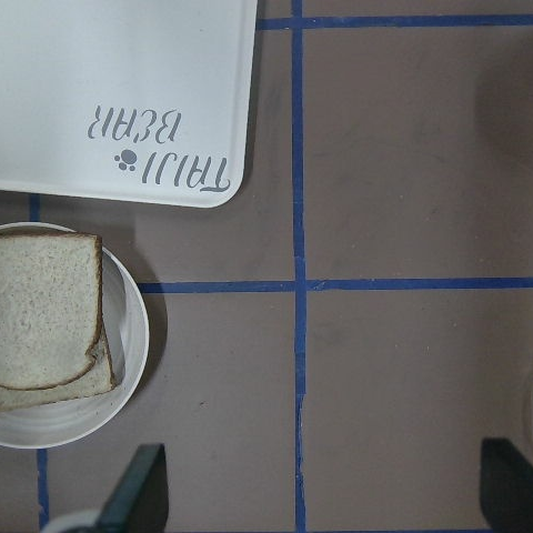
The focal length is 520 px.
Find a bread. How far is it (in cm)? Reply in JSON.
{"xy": [33, 285], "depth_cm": 43.0}
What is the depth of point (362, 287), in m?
0.48
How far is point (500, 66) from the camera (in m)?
0.47
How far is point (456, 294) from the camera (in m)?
0.48
